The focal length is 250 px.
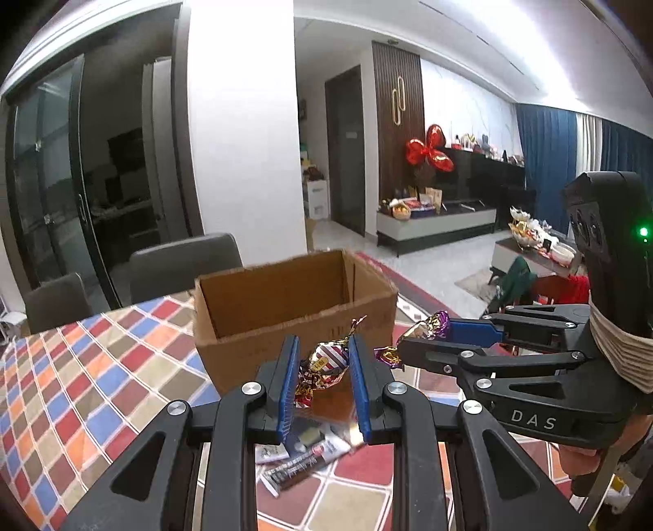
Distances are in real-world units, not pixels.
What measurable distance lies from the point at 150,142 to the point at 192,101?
0.42 m

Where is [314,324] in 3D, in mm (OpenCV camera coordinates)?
(-9, 47, 249)

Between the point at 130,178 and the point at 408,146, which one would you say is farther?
the point at 130,178

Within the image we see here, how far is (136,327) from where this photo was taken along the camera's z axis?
0.47 m

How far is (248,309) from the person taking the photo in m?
0.38

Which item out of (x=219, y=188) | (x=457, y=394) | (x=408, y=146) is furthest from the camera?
(x=408, y=146)

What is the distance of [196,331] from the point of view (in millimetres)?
228

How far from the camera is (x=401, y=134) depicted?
223.4 cm

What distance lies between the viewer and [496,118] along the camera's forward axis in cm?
267.8

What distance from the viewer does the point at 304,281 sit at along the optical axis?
0.39 m

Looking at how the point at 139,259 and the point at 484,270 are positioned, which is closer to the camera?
the point at 139,259

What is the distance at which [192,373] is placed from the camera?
0.36 meters

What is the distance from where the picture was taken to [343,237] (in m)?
3.04

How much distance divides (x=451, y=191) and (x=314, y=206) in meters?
1.95

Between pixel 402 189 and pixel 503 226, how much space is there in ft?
6.71

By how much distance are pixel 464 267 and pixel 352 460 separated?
2375mm

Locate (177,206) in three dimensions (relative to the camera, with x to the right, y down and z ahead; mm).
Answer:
(-839, -409, 1227)
